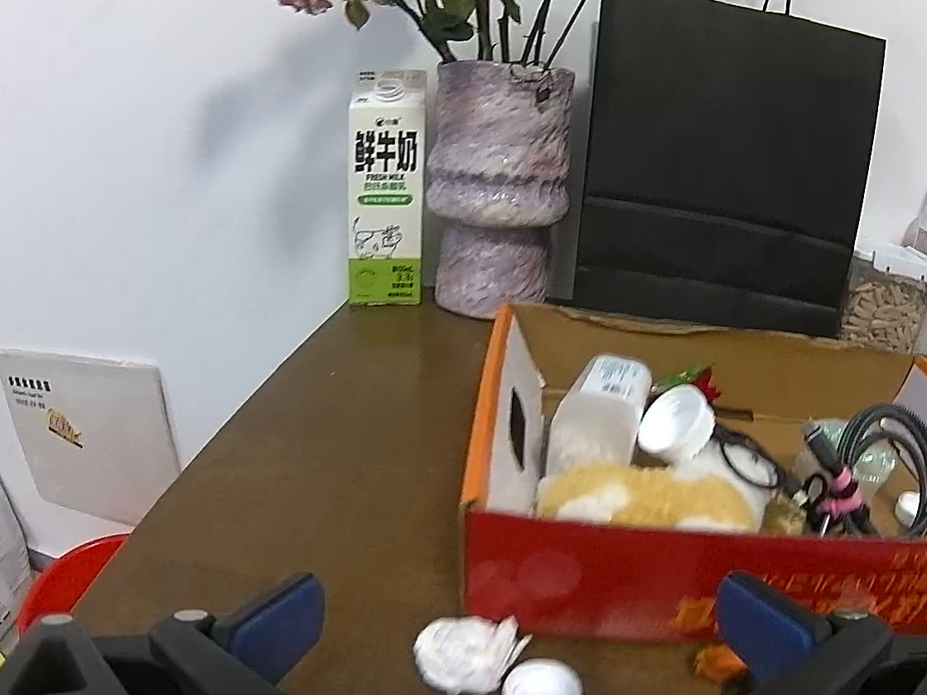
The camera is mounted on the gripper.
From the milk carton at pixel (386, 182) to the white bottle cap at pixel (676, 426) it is 15 in.
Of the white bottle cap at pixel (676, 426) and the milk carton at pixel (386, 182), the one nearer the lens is the white bottle cap.
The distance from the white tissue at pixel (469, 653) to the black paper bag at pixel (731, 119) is 19 in.
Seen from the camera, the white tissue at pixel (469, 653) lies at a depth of 9 in.
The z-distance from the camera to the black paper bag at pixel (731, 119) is 19 in.
